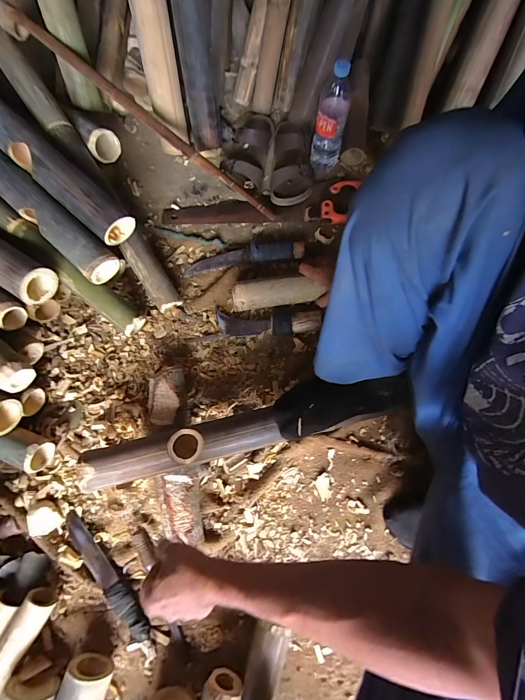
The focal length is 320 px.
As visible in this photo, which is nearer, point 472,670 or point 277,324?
point 472,670

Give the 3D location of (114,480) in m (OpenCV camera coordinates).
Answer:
(-0.250, 0.221, 0.540)

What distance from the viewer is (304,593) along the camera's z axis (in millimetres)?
312

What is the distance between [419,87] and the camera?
2.448 ft

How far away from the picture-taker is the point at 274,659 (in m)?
0.510

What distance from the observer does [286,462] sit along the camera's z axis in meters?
0.643

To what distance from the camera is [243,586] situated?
13.38 inches

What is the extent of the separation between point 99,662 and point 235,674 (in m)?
0.239

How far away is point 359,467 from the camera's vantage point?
640 mm

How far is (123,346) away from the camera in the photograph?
2.361ft

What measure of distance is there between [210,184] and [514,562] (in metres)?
0.919

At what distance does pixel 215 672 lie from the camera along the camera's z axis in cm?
51.1

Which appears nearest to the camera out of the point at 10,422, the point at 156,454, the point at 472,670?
the point at 472,670

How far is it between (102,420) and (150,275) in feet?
1.056

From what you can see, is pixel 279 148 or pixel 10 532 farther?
pixel 279 148

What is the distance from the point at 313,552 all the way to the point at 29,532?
53.3 cm

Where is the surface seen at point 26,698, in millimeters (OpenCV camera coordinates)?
(-373, 551, 505)

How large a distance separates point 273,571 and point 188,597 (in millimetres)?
111

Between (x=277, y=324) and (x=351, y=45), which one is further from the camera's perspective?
(x=351, y=45)

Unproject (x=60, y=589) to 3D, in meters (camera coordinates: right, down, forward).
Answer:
(-0.371, 0.440, 0.586)

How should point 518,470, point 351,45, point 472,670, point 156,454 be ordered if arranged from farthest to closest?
point 351,45
point 156,454
point 518,470
point 472,670

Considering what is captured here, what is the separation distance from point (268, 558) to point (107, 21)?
139.1cm

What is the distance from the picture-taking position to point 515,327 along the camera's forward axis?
239 mm
